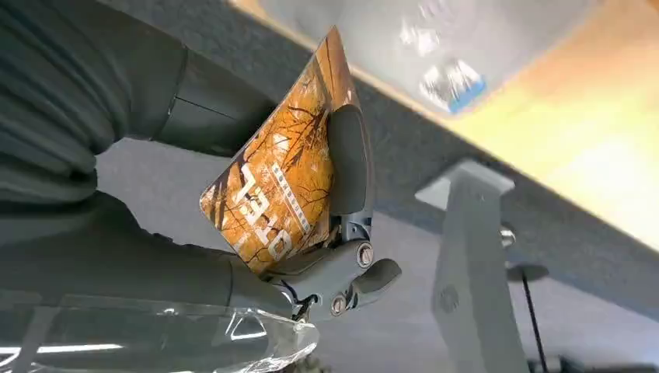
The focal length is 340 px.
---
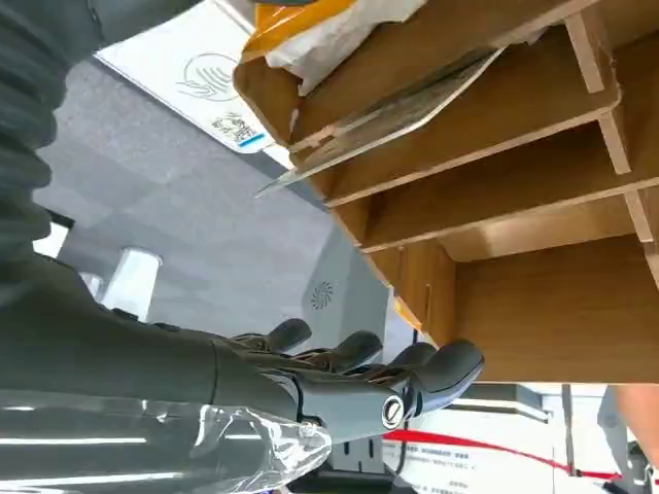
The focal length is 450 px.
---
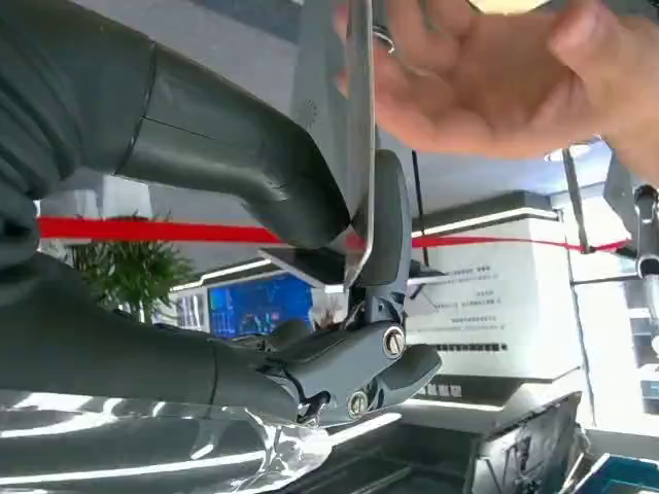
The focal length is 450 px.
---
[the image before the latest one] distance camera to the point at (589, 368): 0.2 m
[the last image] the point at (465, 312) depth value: 5.5 m
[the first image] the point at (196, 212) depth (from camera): 1.9 m
